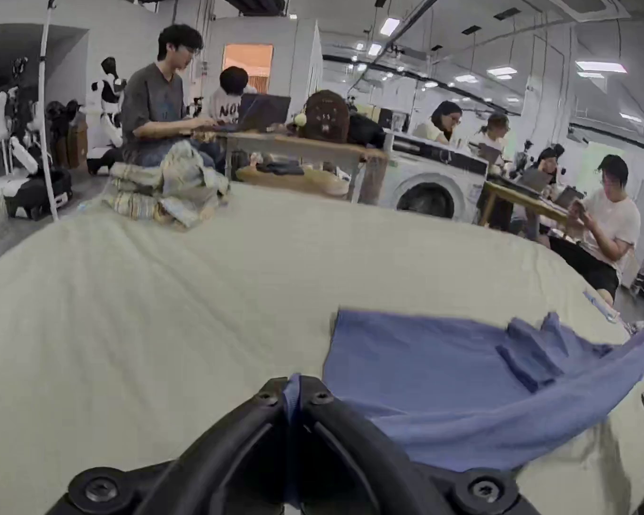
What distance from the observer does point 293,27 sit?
4.325 m

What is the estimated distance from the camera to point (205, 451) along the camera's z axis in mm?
56

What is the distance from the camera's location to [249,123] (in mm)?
1213

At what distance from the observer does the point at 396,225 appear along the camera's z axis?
2.712 ft

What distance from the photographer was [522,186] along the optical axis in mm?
1344

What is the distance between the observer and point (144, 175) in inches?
23.30

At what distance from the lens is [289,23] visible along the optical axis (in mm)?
4258

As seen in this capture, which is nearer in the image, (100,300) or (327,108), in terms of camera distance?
(100,300)

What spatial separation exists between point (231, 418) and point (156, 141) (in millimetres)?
1514

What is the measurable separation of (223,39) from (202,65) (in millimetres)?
778

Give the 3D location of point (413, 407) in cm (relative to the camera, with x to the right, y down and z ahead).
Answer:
(11.1, 17.3, 27.4)

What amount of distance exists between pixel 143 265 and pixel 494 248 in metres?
1.024

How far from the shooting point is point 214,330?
32.7cm

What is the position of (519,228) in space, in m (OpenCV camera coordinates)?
(1.879, -0.272, 2.122)

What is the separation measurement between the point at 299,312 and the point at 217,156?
1.398m

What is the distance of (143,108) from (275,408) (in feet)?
4.933

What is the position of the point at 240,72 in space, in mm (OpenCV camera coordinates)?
(-535, -1316, 1549)

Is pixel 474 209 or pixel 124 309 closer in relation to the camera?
pixel 124 309

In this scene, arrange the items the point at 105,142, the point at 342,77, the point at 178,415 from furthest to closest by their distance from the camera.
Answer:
the point at 342,77
the point at 105,142
the point at 178,415

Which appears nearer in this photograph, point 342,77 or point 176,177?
point 176,177

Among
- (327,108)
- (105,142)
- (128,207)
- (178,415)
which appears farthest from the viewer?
(105,142)

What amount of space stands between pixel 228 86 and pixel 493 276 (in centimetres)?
192.3

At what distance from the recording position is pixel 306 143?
3.986 feet
